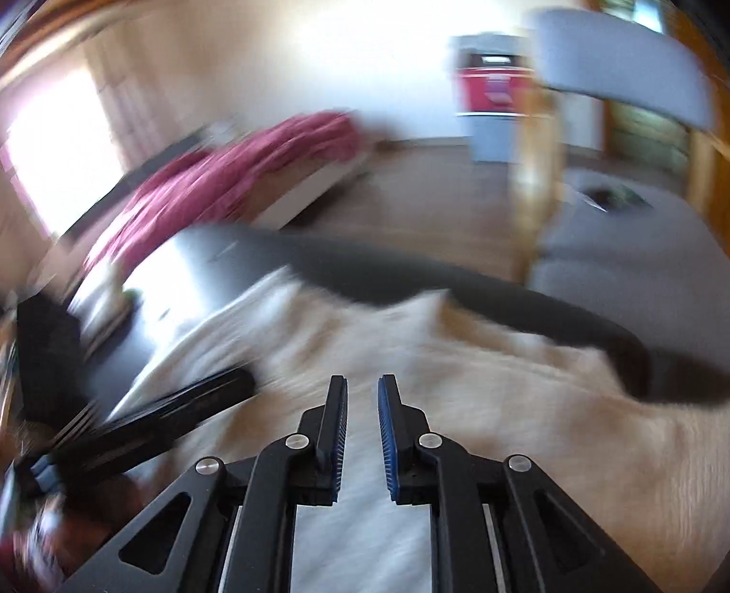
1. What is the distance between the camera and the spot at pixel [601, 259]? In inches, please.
~11.8 inches
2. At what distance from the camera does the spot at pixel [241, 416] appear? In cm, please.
~15.6 centimeters
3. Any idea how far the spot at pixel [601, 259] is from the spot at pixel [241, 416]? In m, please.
~0.439 meters
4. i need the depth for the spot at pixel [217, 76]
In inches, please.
~94.7 inches
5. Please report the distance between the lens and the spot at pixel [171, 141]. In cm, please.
~234.0 centimeters
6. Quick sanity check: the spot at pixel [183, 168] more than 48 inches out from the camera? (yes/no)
Yes
